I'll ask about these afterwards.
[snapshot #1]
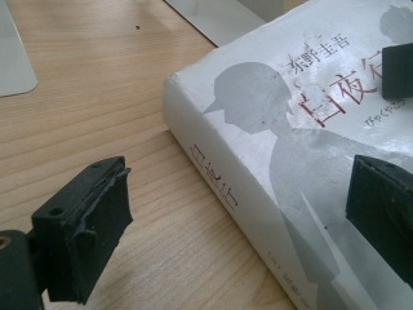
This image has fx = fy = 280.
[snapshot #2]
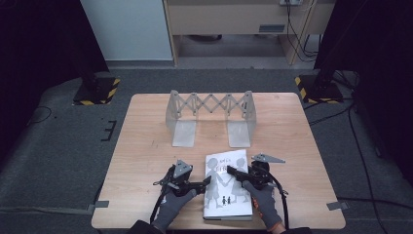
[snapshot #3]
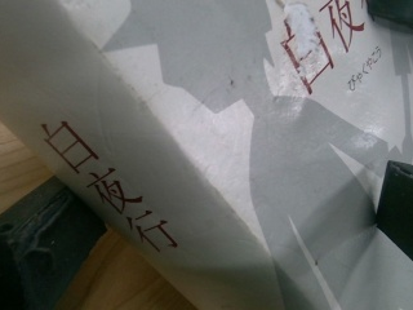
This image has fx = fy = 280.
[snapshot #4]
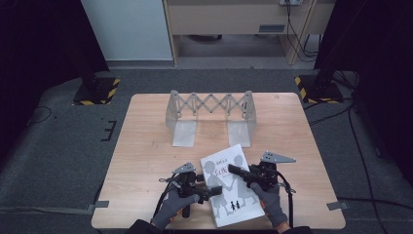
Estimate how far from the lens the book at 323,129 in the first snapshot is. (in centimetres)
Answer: Close to 13.0 cm.
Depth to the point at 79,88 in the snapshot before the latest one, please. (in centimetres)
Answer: Looks like 5.0 cm.
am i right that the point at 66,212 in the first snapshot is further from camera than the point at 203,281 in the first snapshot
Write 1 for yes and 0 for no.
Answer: 0
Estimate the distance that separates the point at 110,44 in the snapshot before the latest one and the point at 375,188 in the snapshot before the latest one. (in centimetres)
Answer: I get 8.5 cm.
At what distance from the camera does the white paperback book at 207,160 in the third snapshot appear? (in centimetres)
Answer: 5.6 cm from the camera.
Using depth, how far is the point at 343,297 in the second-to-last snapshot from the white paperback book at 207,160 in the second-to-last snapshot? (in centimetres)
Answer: Looks like 5.6 cm.
